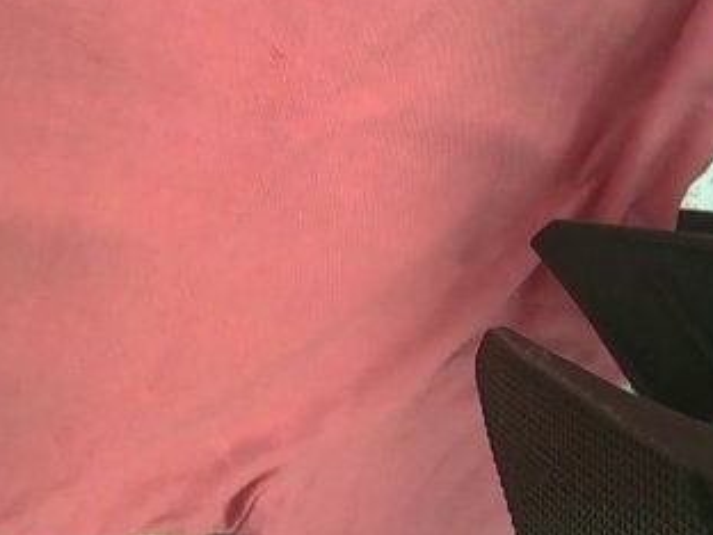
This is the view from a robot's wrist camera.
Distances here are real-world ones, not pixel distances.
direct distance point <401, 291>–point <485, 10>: 9.4 centimetres
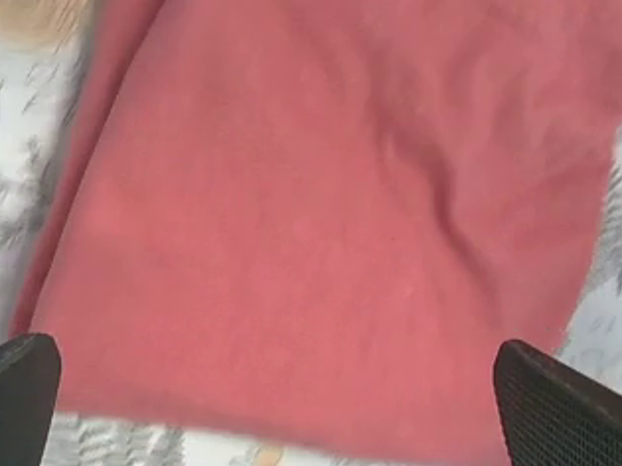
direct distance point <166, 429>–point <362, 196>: 11.3 centimetres
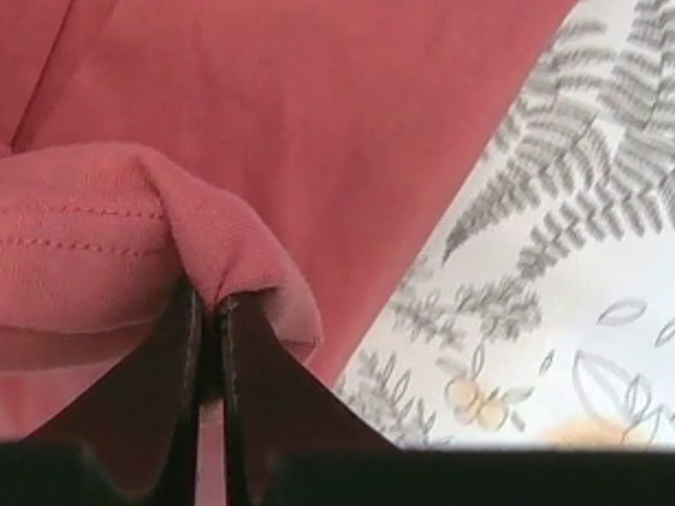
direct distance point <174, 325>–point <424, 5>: 15.0 centimetres
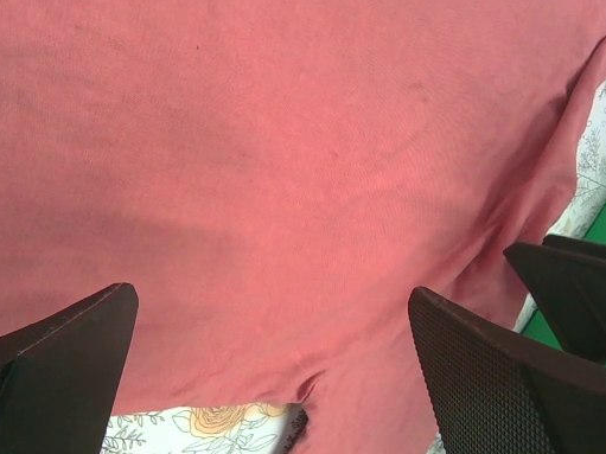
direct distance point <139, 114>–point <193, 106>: 2.2 centimetres
